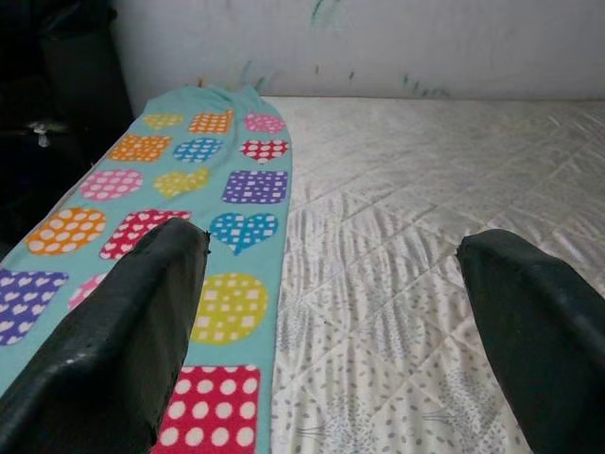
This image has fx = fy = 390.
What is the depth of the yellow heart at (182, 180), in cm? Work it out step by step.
Physical size ~ 11.5 cm
Edge pixels: (157, 188), (208, 173)
Size in pixels = sqrt((208 - 157)**2 + (188 - 173)**2) = 53 px
Distance from the camera = focal length * physical size / size in pixels = 390 * 11.5 / 53 = 84.6 cm
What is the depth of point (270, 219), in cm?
72.8
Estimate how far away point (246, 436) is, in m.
0.414
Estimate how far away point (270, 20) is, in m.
1.196
